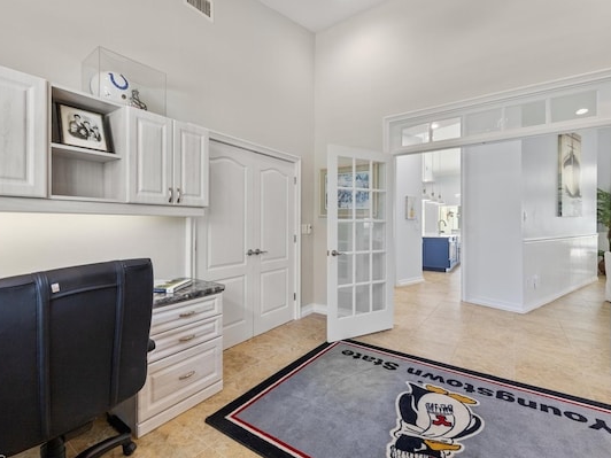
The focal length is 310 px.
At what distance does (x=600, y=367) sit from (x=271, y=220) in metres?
3.39

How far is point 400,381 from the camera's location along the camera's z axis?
8.26 ft

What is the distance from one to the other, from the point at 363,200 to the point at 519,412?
221 centimetres

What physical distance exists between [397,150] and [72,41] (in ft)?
10.6

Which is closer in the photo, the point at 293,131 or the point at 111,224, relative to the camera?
the point at 111,224

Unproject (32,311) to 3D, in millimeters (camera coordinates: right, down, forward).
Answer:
(-933, 283, 1030)

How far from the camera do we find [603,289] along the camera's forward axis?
18.9 ft

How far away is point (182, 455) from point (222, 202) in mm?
2075

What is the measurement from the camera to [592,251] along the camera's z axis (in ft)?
21.4

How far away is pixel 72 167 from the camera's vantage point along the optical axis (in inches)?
80.3

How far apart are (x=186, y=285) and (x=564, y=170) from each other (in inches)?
245

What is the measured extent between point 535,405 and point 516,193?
3.14 meters

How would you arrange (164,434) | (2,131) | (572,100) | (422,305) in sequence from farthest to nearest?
1. (422,305)
2. (572,100)
3. (164,434)
4. (2,131)

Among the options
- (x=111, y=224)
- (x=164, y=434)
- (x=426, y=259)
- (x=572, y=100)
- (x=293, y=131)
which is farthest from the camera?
(x=426, y=259)

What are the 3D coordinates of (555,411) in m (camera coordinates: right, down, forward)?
(1.69, 1.23, 2.14)

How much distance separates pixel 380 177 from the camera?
3.63 m

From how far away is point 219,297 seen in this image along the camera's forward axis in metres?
2.36

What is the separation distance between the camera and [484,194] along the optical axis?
4771 millimetres

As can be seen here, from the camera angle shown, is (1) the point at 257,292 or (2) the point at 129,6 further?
(1) the point at 257,292

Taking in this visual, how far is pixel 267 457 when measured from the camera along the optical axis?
1.72 m

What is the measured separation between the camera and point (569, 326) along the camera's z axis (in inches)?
151

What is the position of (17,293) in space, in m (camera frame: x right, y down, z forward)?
(-0.96, 0.21, 1.00)

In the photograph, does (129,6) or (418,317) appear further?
(418,317)
